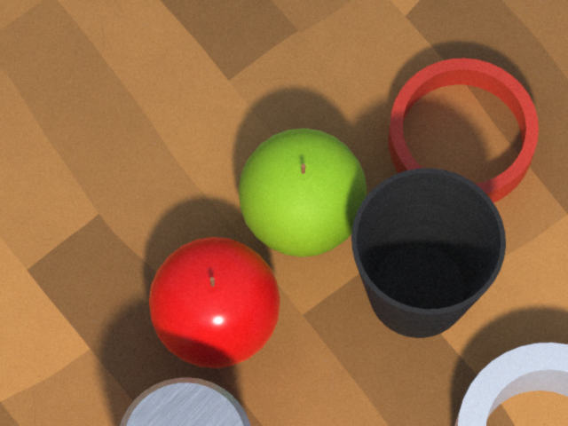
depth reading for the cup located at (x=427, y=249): 125 cm
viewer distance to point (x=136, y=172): 127 cm
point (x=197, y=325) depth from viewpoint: 117 cm
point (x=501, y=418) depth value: 122 cm
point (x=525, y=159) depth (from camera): 125 cm
